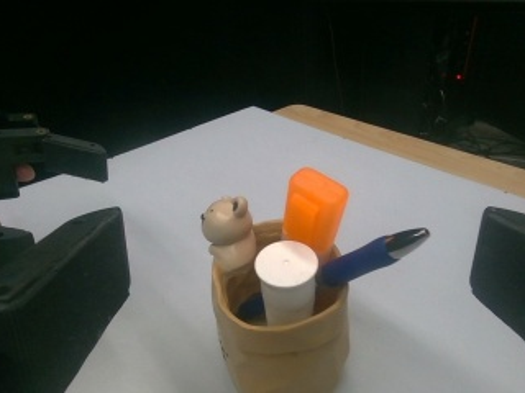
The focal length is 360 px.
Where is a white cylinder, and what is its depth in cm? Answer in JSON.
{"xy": [286, 266], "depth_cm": 15.1}
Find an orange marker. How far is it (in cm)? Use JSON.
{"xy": [317, 195], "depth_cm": 15.4}
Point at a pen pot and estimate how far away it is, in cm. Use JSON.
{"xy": [286, 357], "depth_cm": 16.0}
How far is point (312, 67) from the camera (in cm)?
142.9
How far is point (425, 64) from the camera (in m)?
1.389
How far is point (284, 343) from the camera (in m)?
0.154
